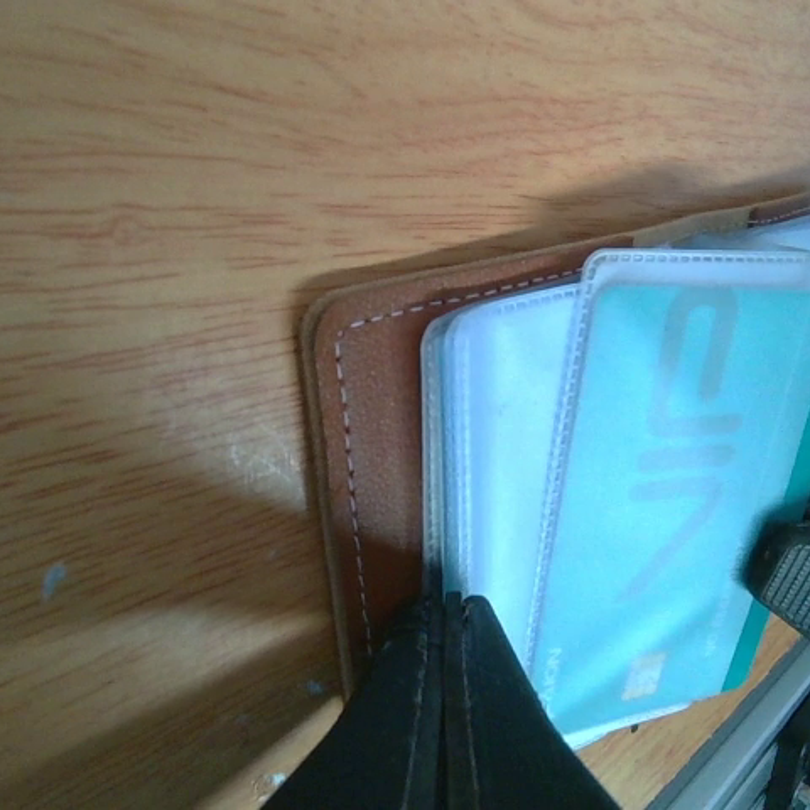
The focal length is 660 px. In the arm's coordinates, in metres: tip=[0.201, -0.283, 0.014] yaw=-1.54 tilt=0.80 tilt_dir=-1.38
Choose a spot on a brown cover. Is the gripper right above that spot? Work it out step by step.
Brown cover: pixel (370, 424)
Going straight down, the gripper lands at: (413, 613)
Gap right in the picture ≈ -0.009 m
Gap up in the picture ≈ 0.034 m
Picture right, in the arm's axes = (cos(yaw), sin(yaw)) = (cos(-1.54), sin(-1.54)) = (0.031, -1.000)
Picture up, in the arm's axes = (-sin(yaw), cos(yaw)) = (1.000, 0.031)
Move = gap right × picture right + gap up × picture up = -0.009 × (0.031, -1.000) + 0.034 × (1.000, 0.031) = (0.034, 0.010) m
New position = tip + move = (0.201, -0.283) + (0.034, 0.010) = (0.235, -0.273) m
Length of the move = √(0.034² + 0.010²) = 0.035 m
Lined up (within 0.02 m)? 0.035 ≥ 0.02, so no
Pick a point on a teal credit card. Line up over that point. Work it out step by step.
Teal credit card: pixel (699, 475)
Going straight down, the gripper lands at: (413, 613)
Gap right in the picture ≈ 0.047 m
Gap up in the picture ≈ 0.015 m
Picture right, in the arm's axes = (cos(yaw), sin(yaw)) = (cos(-1.54), sin(-1.54)) = (0.031, -1.000)
Picture up, in the arm's axes = (-sin(yaw), cos(yaw)) = (1.000, 0.031)
Move = gap right × picture right + gap up × picture up = 0.047 × (0.031, -1.000) + 0.015 × (1.000, 0.031) = (0.016, -0.047) m
New position = tip + move = (0.201, -0.283) + (0.016, -0.047) = (0.217, -0.330) m
Length of the move = √(0.016² + (-0.047)²) = 0.050 m
Lined up already (within 0.02 m)? 0.050 ≥ 0.02, so no
